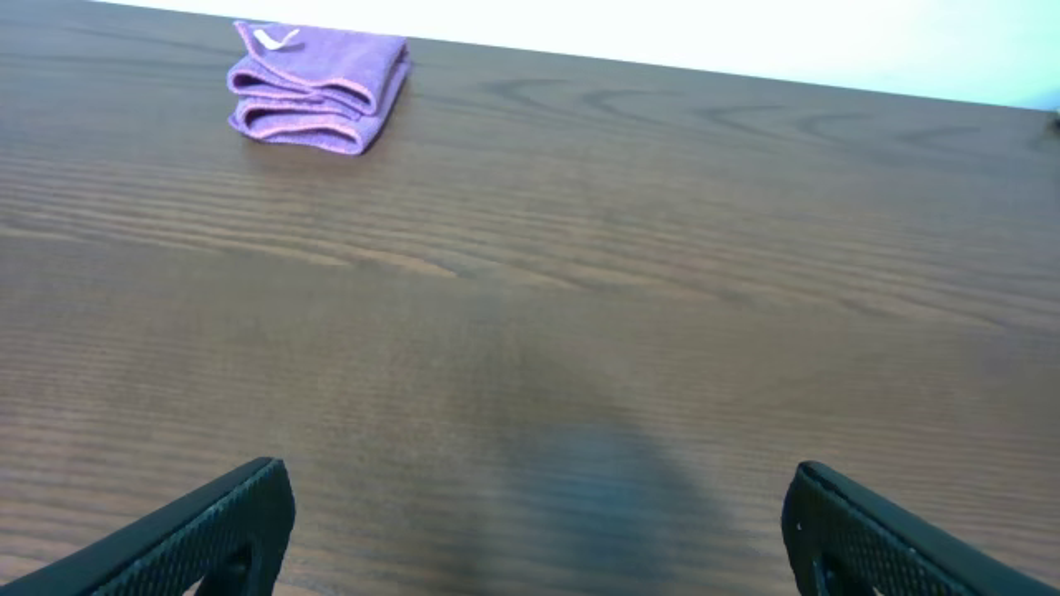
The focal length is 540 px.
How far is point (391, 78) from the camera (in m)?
0.452
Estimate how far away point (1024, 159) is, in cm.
50.8
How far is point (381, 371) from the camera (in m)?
0.269
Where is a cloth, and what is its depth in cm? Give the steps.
Location: (315, 81)
Opposite edges: (227, 78), (395, 97)
Apparent size = sqrt((395 - 227)**2 + (97 - 78)**2) = 169 px
Actual size ~ 12.0 cm
Distance from the camera = focal length * actual size / apparent size = 540 * 12.0 / 169 = 38.3 cm
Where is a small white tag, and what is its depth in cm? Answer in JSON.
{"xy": [262, 38], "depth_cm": 43.3}
